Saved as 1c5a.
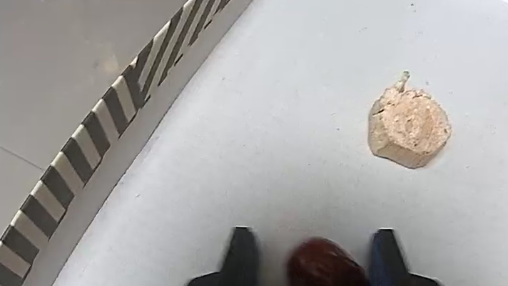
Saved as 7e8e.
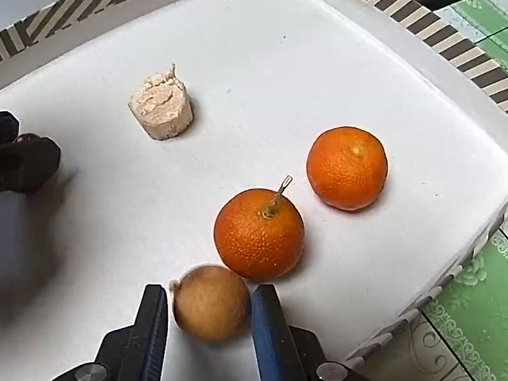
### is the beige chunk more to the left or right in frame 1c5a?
right

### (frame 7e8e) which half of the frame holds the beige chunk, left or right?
left

